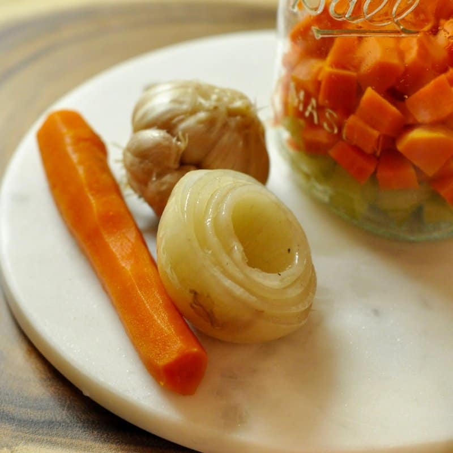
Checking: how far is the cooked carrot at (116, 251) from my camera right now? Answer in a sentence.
The cooked carrot at (116, 251) lies at roughly 14.7 inches from the camera.
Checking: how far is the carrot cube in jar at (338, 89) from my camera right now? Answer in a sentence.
The carrot cube in jar at (338, 89) lies at roughly 14.7 inches from the camera.
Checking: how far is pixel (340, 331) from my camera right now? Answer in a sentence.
Pixel (340, 331) lies at roughly 14.3 inches from the camera.
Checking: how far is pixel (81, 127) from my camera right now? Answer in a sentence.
Pixel (81, 127) lies at roughly 16.4 inches from the camera.
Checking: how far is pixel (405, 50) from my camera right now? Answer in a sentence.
Pixel (405, 50) lies at roughly 14.3 inches from the camera.
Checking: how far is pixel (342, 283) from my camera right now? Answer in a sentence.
Pixel (342, 283) lies at roughly 15.0 inches from the camera.
